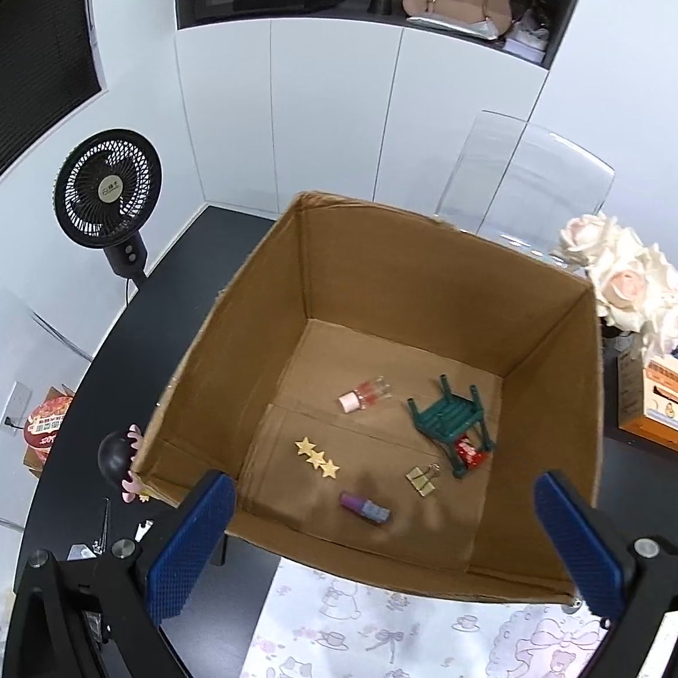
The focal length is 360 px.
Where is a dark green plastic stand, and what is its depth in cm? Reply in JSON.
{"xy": [451, 416], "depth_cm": 39.3}
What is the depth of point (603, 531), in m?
0.07
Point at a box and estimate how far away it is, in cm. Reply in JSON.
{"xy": [667, 402], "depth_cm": 41.7}
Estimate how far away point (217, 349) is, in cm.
24.9
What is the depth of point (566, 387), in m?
0.29
